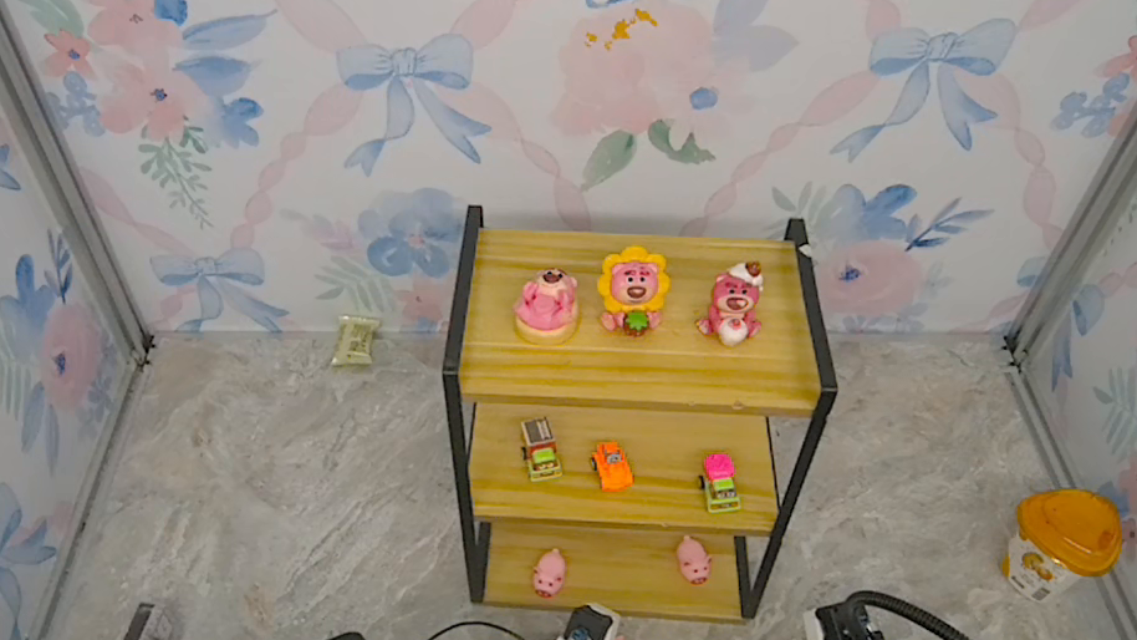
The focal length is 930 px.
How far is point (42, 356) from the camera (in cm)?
105.4
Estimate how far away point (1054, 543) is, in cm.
91.4
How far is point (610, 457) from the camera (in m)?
0.852
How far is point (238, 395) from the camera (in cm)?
116.9
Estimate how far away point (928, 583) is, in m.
1.001
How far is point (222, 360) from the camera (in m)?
1.214
